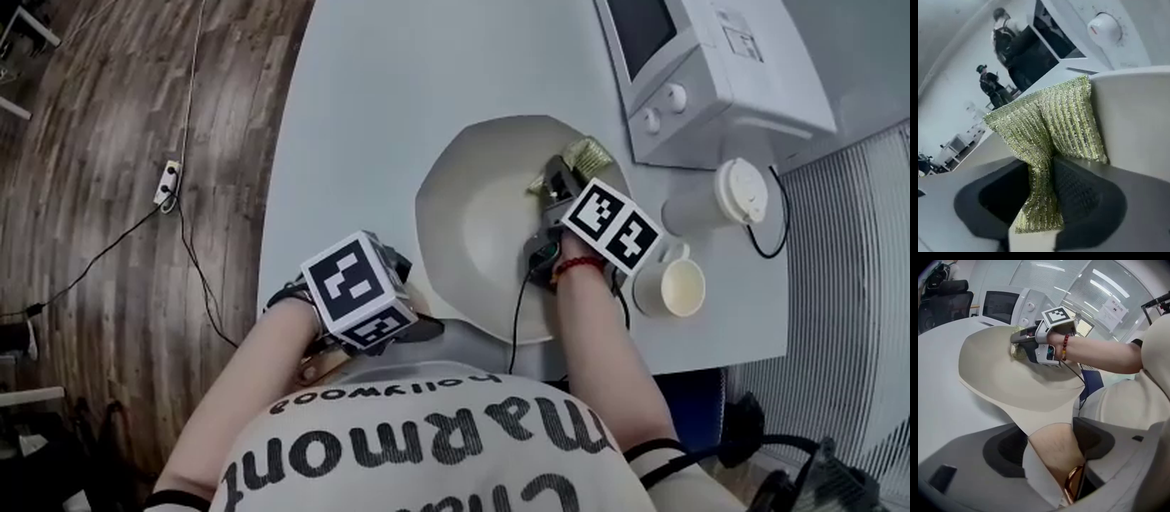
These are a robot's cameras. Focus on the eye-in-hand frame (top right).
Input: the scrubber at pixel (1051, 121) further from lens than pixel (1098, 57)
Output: No.
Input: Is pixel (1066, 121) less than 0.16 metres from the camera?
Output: Yes.
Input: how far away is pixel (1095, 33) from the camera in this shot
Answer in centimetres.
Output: 11.9 centimetres.
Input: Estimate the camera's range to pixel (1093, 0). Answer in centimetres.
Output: 8.1 centimetres.
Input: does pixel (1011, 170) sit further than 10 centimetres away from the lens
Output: No.
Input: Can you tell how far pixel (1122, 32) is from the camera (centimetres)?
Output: 9.5 centimetres.
